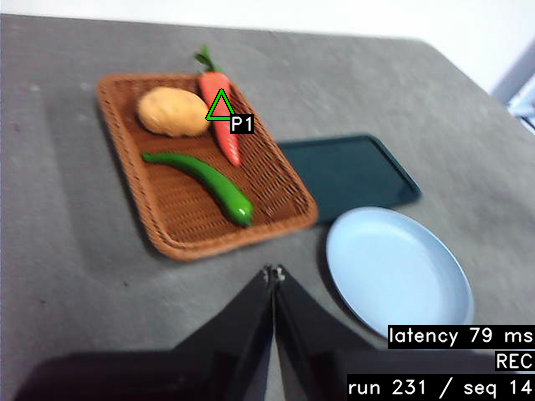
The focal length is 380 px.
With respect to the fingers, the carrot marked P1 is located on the left.
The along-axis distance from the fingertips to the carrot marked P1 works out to forty-two centimetres.
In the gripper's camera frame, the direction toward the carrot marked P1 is up.
